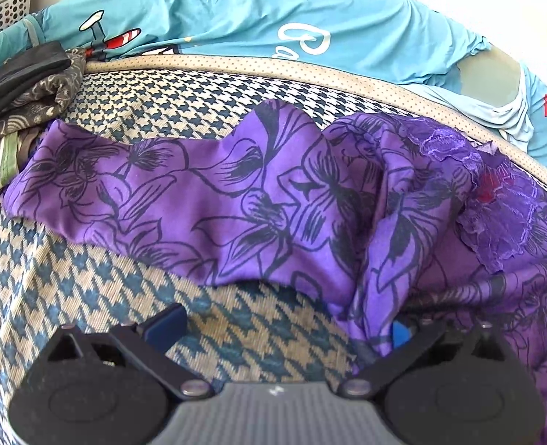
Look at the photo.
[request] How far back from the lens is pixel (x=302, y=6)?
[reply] Approx. 30 centimetres
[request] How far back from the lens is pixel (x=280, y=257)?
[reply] Approx. 16 centimetres
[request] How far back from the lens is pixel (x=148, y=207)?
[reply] Approx. 18 centimetres
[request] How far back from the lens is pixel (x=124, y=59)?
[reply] Approx. 34 centimetres
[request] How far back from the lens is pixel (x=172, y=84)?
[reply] Approx. 31 centimetres
